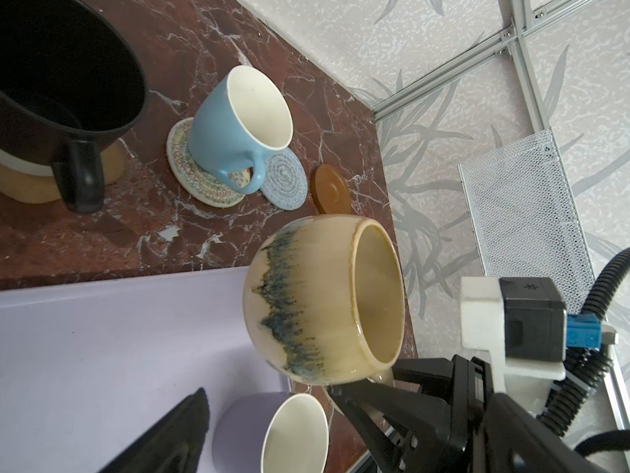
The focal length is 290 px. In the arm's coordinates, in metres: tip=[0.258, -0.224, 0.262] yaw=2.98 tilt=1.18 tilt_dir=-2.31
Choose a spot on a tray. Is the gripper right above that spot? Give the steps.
Tray: at (66, 366)
Going straight down, the gripper lands at: (90, 399)
Offset right in the picture ≈ -0.021 m
Offset up in the picture ≈ 0.021 m
Picture right, in the arm's axes = (cos(yaw), sin(yaw)) = (cos(2.98), sin(2.98)) = (-0.987, 0.161)
Picture up, in the arm's axes = (-sin(yaw), cos(yaw)) = (-0.161, -0.987)
Move = offset right × picture right + offset up × picture up = -0.021 × (-0.987, 0.161) + 0.021 × (-0.161, -0.987) = (0.017, -0.024) m
Goal = tip + move = (0.258, -0.224) + (0.017, -0.024) = (0.275, -0.248) m
Length of the move = √(0.017² + (-0.024)²) = 0.029 m
Lined up (within 0.02 m)? 0.029 ≥ 0.02, so no
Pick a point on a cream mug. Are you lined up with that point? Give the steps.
Cream mug: at (323, 298)
Going straight down, the gripper lands at: (90, 399)
Offset right in the picture ≈ 0.021 m
Offset up in the picture ≈ 0.044 m
Picture right, in the arm's axes = (cos(yaw), sin(yaw)) = (cos(2.98), sin(2.98)) = (-0.987, 0.161)
Picture up, in the arm's axes = (-sin(yaw), cos(yaw)) = (-0.161, -0.987)
Move = offset right × picture right + offset up × picture up = 0.021 × (-0.987, 0.161) + 0.044 × (-0.161, -0.987) = (-0.028, -0.040) m
Goal = tip + move = (0.258, -0.224) + (-0.028, -0.040) = (0.230, -0.264) m
Length of the move = √((-0.028)² + (-0.040)²) = 0.049 m
Lined up (within 0.02 m)? 0.049 ≥ 0.02, so no
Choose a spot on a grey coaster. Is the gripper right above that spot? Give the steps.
Grey coaster: at (283, 187)
Going straight down, the gripper lands at: (90, 399)
Offset right in the picture ≈ 0.163 m
Offset up in the picture ≈ 0.272 m
Picture right, in the arm's axes = (cos(yaw), sin(yaw)) = (cos(2.98), sin(2.98)) = (-0.987, 0.161)
Picture up, in the arm's axes = (-sin(yaw), cos(yaw)) = (-0.161, -0.987)
Move = offset right × picture right + offset up × picture up = 0.163 × (-0.987, 0.161) + 0.272 × (-0.161, -0.987) = (-0.205, -0.242) m
Goal = tip + move = (0.258, -0.224) + (-0.205, -0.242) = (0.053, -0.466) m
Length of the move = √((-0.205)² + (-0.242)²) = 0.317 m
Lined up (within 0.02 m)? 0.317 ≥ 0.02, so no
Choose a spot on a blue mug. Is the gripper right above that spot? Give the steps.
Blue mug: at (238, 146)
Going straight down, the gripper lands at: (90, 399)
Offset right in the picture ≈ 0.035 m
Offset up in the picture ≈ 0.213 m
Picture right, in the arm's axes = (cos(yaw), sin(yaw)) = (cos(2.98), sin(2.98)) = (-0.987, 0.161)
Picture up, in the arm's axes = (-sin(yaw), cos(yaw)) = (-0.161, -0.987)
Move = offset right × picture right + offset up × picture up = 0.035 × (-0.987, 0.161) + 0.213 × (-0.161, -0.987) = (-0.069, -0.205) m
Goal = tip + move = (0.258, -0.224) + (-0.069, -0.205) = (0.189, -0.429) m
Length of the move = √((-0.069)² + (-0.205)²) = 0.216 m
Lined up (within 0.02 m)? 0.216 ≥ 0.02, so no
